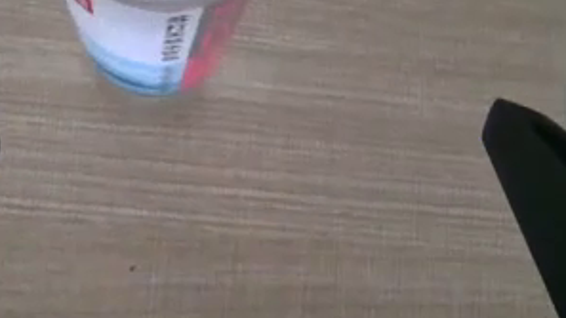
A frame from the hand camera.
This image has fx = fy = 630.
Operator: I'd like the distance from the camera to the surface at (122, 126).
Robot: 0.295 meters
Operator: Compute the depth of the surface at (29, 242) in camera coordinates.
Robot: 0.277 meters
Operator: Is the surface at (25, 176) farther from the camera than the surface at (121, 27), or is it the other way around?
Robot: The surface at (25, 176)
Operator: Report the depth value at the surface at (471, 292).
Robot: 0.326 meters
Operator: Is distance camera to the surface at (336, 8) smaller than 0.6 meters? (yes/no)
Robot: Yes
